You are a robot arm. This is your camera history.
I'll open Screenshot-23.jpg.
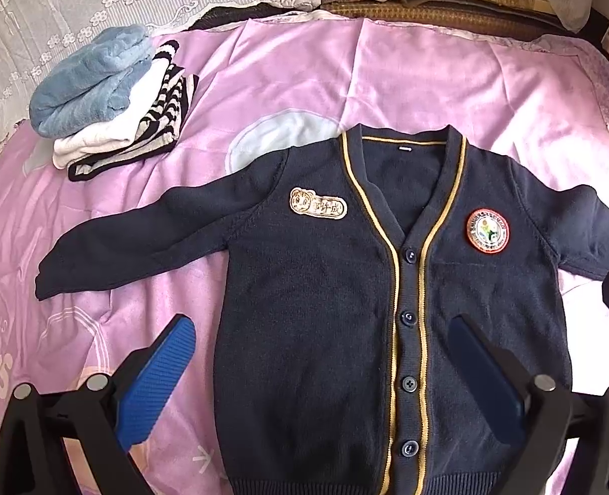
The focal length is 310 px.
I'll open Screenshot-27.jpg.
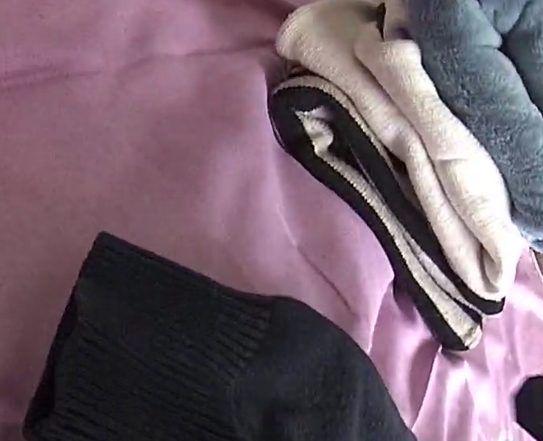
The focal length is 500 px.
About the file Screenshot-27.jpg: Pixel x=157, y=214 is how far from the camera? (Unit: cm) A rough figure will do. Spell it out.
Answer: Sixteen centimetres
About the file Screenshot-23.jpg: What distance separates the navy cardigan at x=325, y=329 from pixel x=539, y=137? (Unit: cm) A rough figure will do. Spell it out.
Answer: Forty-two centimetres
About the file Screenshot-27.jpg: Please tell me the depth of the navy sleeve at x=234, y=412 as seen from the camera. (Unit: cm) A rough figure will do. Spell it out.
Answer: Twelve centimetres
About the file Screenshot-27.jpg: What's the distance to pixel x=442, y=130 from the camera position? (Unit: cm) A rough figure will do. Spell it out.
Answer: Twenty-four centimetres
